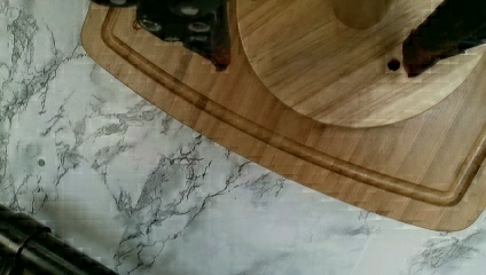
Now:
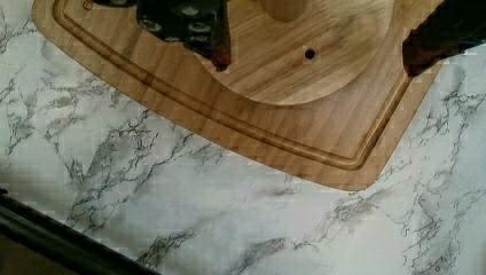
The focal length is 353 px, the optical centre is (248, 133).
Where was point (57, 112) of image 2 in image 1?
[106, 140]
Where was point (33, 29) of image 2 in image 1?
[83, 53]
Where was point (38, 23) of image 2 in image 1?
[87, 46]
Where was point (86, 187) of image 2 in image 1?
[134, 221]
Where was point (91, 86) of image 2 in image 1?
[141, 111]
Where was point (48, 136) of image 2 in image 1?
[96, 166]
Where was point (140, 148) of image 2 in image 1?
[192, 178]
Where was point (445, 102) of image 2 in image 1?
out of view
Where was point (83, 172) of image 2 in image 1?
[131, 204]
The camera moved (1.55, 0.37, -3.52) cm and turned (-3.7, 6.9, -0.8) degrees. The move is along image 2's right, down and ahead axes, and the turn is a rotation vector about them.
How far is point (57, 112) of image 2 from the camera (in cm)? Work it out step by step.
Same point in image 1: (106, 140)
Lens distortion: small
Without the rotation = (106, 140) rotated by (3.7, -6.9, 0.8) degrees = (54, 114)
Disparity in x = 54 - 57 = -3 px, too small to triangulate
Depth by eye ~ 29.7 cm
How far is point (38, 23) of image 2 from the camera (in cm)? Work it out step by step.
Same point in image 1: (87, 46)
Lens distortion: small
Without the rotation = (87, 46) rotated by (3.7, -6.9, 0.8) degrees = (30, 12)
Disparity in y = 12 - 23 = -11 px
Pixels from centre = 12 - 133 = -121 px
Depth = (focal length * move down - pixels from centre * move ahead) / disparity = (353 * 0.37 - (-121) * (-3.52)) / (-11) = (130.61 - 425.92) / (-11) = -295.31 / (-11) = 26.8 cm
